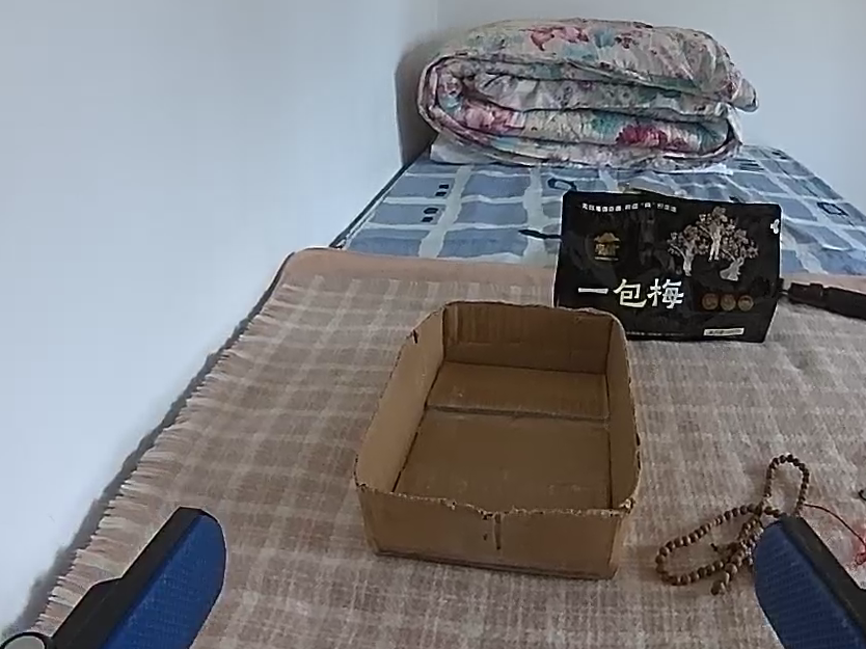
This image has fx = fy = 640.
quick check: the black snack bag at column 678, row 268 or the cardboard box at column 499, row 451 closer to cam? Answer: The cardboard box is in front.
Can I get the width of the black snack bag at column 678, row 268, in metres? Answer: Close to 0.145 m.
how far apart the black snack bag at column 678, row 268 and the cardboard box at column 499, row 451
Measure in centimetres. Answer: About 28.1 cm apart.
